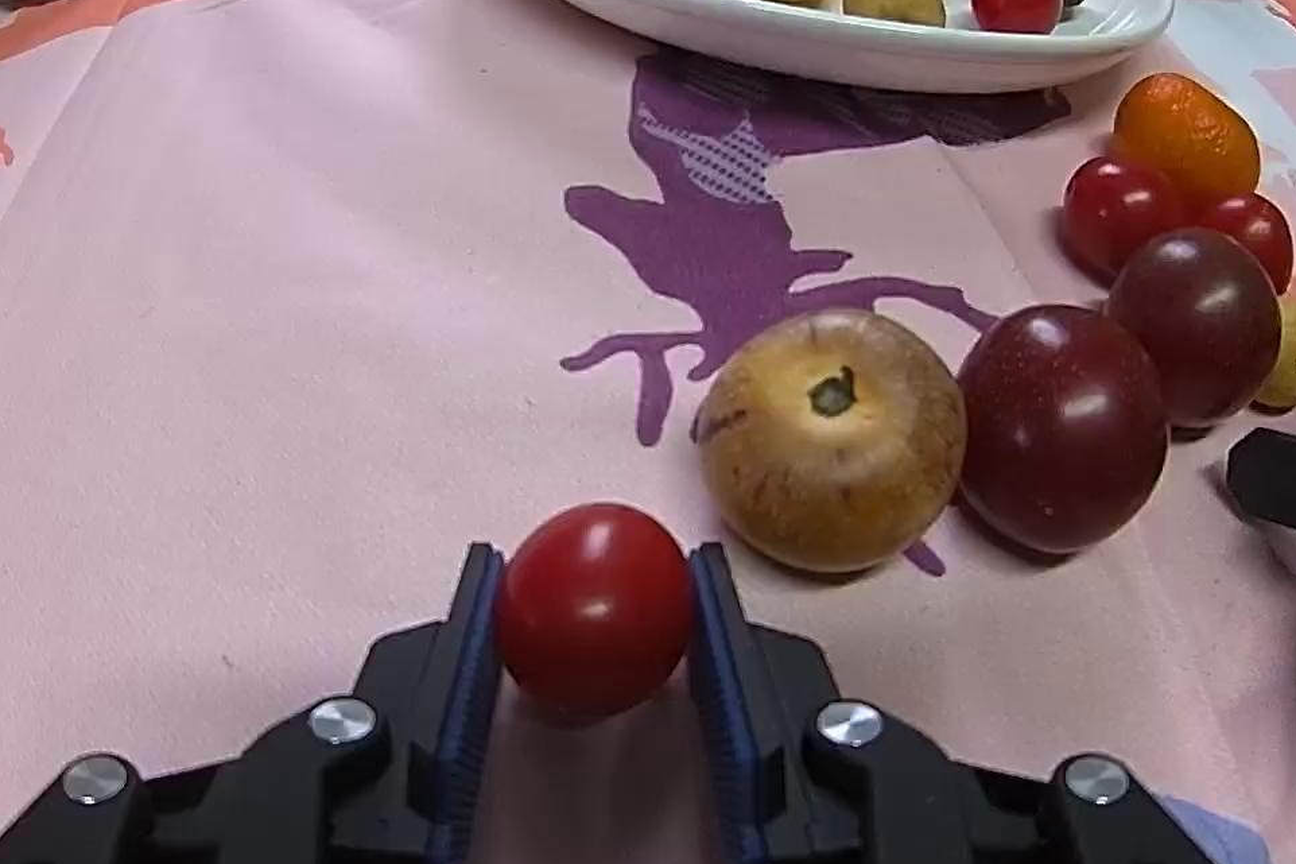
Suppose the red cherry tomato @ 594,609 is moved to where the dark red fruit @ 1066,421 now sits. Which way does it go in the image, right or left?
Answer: right
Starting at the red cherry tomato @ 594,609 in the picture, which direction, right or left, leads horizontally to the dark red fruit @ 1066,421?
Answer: right
